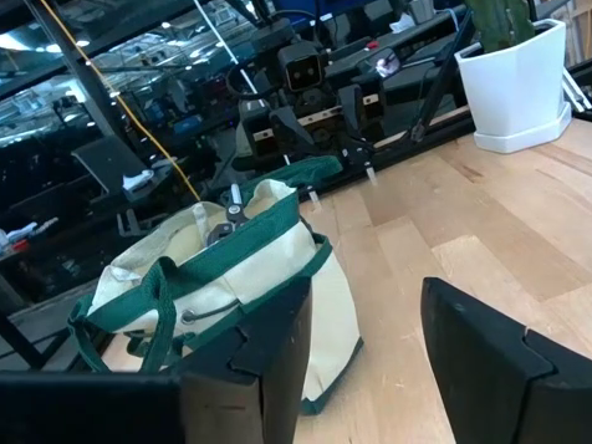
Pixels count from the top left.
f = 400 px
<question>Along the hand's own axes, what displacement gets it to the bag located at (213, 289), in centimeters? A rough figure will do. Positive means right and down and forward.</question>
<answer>[-9, 7, 14]</answer>
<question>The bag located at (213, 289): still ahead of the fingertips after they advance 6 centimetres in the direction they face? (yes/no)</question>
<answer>yes</answer>
